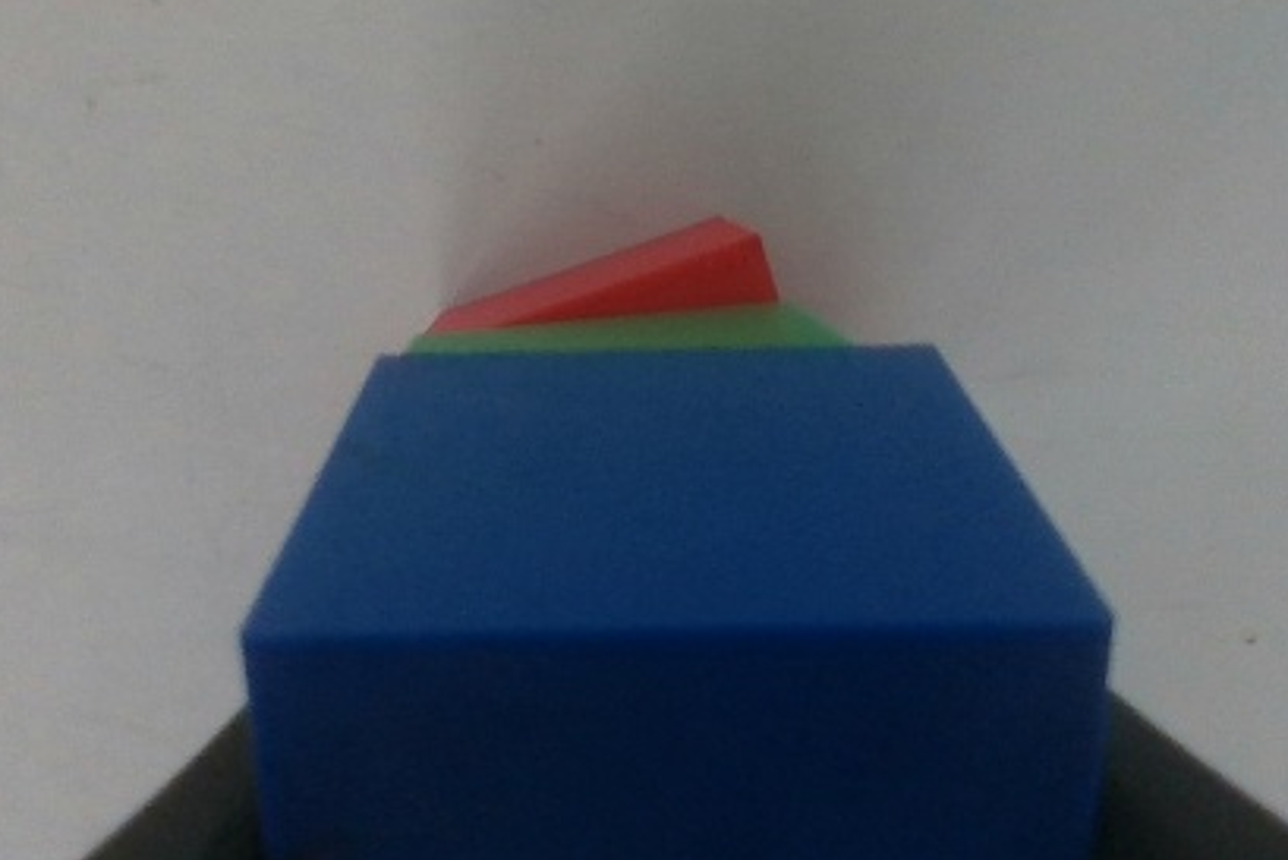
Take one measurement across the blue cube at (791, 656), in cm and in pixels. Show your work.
Physical size ≈ 6.1 cm
Edge pixels: (247, 663), (1107, 653)
Apparent size = √((1107 - 247)² + (663 - 653)²) = 860 px
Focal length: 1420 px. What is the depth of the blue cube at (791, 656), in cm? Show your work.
Depth = focal length · physical size / apparent size = 1420 · 6.1 / 860 = 10.1 cm
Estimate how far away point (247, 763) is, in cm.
10.1
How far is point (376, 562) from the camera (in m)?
0.109
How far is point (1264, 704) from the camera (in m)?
0.261
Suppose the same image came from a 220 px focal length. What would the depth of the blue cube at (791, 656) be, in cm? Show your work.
Depth = focal length · physical size / apparent size = 220 · 6.1 / 860 = 1.6 cm
